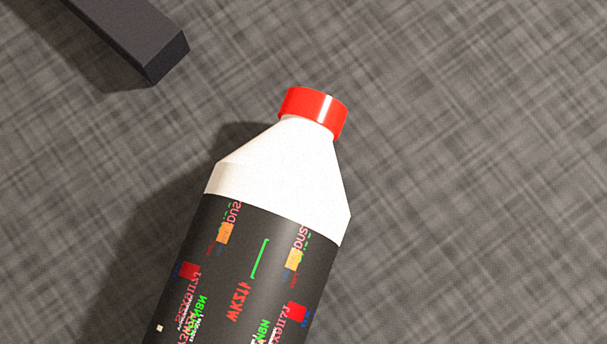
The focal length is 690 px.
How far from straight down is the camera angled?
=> 13°
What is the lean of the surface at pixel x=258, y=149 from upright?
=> 44°
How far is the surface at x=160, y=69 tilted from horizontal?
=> 90°
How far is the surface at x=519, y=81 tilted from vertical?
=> 90°
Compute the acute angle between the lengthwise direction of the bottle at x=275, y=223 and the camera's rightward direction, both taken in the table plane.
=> 69°
